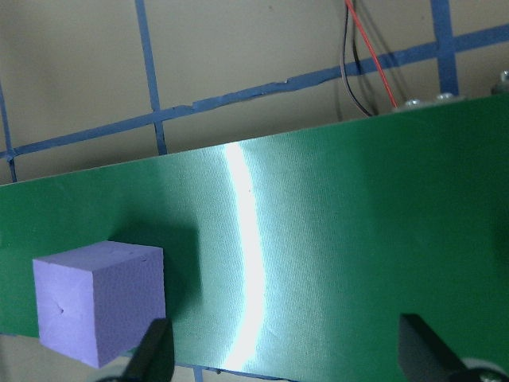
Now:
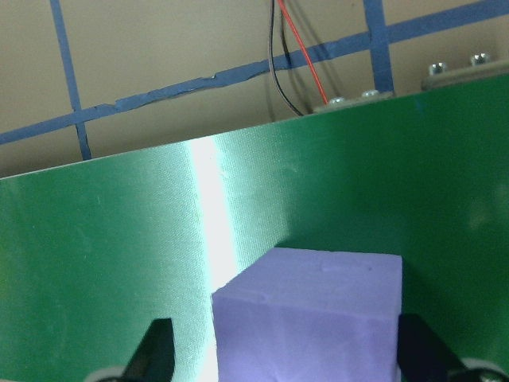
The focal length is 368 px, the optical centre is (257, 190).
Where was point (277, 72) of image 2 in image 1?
[348, 78]
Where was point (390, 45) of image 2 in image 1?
[456, 54]
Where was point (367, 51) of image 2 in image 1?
[434, 59]
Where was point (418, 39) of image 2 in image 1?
[484, 48]
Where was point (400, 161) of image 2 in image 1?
[473, 156]
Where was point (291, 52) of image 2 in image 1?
[361, 60]
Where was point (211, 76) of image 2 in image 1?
[284, 81]
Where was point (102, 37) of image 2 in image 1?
[183, 46]
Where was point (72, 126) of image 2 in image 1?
[151, 124]
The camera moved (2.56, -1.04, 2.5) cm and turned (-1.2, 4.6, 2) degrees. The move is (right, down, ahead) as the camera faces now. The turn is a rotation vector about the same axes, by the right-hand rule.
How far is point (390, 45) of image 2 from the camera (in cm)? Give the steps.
Same point in image 1: (456, 54)
Lens distortion: small
Without the rotation = (456, 54) rotated by (1.2, -4.6, -2) degrees = (416, 44)
Disparity in x = 416 − 390 = 26 px
Pixels from centre = 416 − 257 = 159 px
Depth = (focal length × move right − pixels from centre × move ahead) / disparity = (368 × 2.56 − 159 × 2.5) / 26 = (942.08 − 397.5) / 26 = 544.58 / 26 = 20.9 cm
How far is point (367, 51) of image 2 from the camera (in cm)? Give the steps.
Same point in image 1: (434, 59)
Lens distortion: small
Without the rotation = (434, 59) rotated by (1.2, -4.6, -2) degrees = (395, 49)
Disparity in x = 395 − 367 = 28 px
Pixels from centre = 395 − 257 = 138 px
Depth = (focal length × move right − pixels from centre × move ahead) / disparity = (368 × 2.56 − 138 × 2.5) / 28 = (942.08 − 345) / 28 = 597.08 / 28 = 21.3 cm
